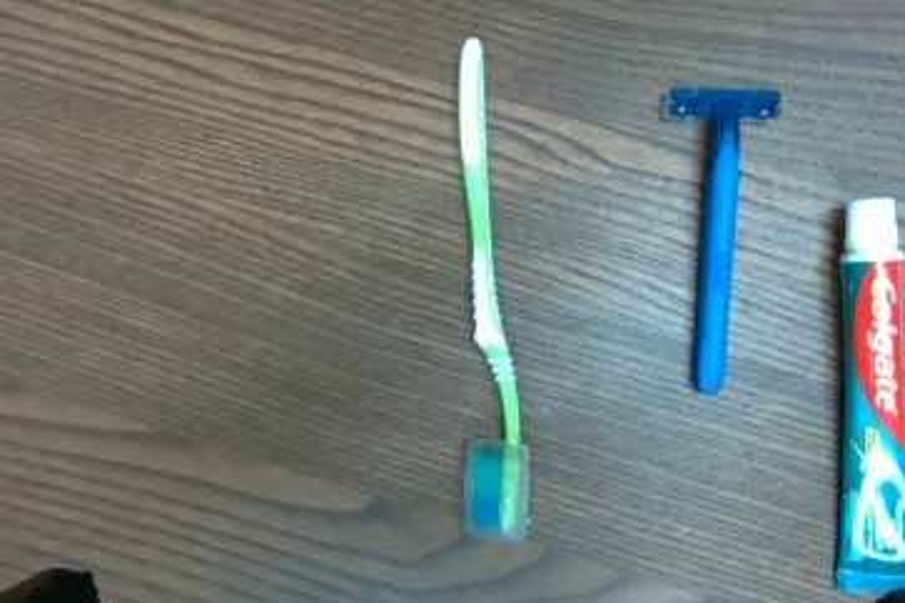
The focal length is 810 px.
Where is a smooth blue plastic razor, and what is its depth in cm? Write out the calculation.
Position in the image: (724, 105)
Edges: (723, 90), (723, 382)
Apparent span = 382 - 90 = 292 px
Actual span ≈ 10.8 cm
Depth = focal length × actual span / apparent span = 810 × 10.8 / 292 = 30.0 cm
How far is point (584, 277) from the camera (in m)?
0.312
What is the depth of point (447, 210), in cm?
31.5
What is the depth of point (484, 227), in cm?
30.7
